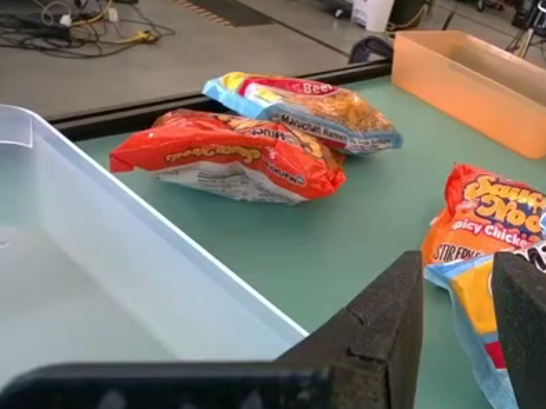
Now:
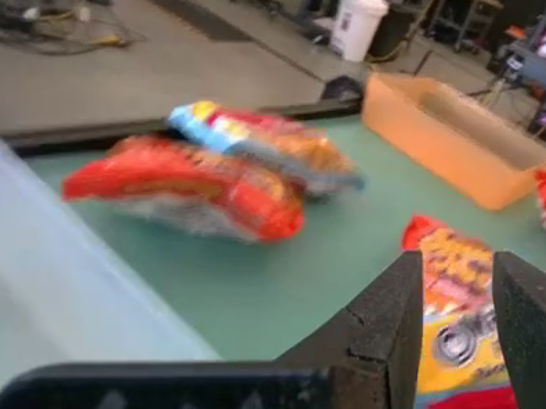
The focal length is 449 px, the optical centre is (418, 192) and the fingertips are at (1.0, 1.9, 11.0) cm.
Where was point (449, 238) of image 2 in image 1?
[494, 184]
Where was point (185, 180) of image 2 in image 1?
[225, 145]
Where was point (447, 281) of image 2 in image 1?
[496, 224]
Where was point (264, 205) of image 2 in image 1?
[304, 164]
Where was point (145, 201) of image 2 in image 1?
[189, 169]
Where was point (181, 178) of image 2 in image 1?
[221, 144]
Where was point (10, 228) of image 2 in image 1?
[67, 201]
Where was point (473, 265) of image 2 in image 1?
[522, 208]
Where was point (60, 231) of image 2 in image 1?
[115, 203]
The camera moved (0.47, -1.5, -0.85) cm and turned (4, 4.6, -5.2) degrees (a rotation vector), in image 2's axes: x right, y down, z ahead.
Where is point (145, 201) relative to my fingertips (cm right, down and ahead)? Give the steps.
In image 1: (189, 169)
Lens distortion: small
With the camera's turn undone = (189, 169) rotated by (-4, -4.6, 5.2) degrees = (144, 177)
Disparity in y = 177 - 201 = -24 px
Pixels from centre = 177 - 192 = -15 px
Depth = (focal length * move down - pixels from centre * move ahead) / disparity = (449 * (-1.5) - (-15) * (-0.85)) / (-24) = (-673.5 - 12.75) / (-24) = -686.25 / (-24) = 28.6 cm
Right of the camera ~ -17.6 cm
Down from the camera ~ 0.5 cm
From the fingertips = (right, down, depth) - fingertips = (-17.6, 0.5, 28.6) - (1.0, 1.9, 11.0) = (-18.6, -1.4, 17.6) cm
Would the fingertips close on that exact spot? no
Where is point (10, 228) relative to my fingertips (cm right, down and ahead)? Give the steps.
In image 1: (67, 201)
Lens distortion: small
With the camera's turn undone = (67, 201) rotated by (-4, -4.6, 5.2) degrees = (4, 198)
Disparity in y = 198 - 228 = -30 px
Pixels from centre = 198 - 192 = 6 px
Depth = (focal length * move down - pixels from centre * move ahead) / disparity = (449 * (-1.5) - 6 * (-0.85)) / (-30) = (-673.5 - (-5.1)) / (-30) = -668.4 / (-30) = 22.3 cm
Right of the camera ~ -20.6 cm
Down from the camera ~ 1.8 cm
From the fingertips = (right, down, depth) - fingertips = (-20.6, 1.8, 22.3) - (1.0, 1.9, 11.0) = (-21.6, -0.1, 11.3) cm
Would the fingertips close on that exact spot? no
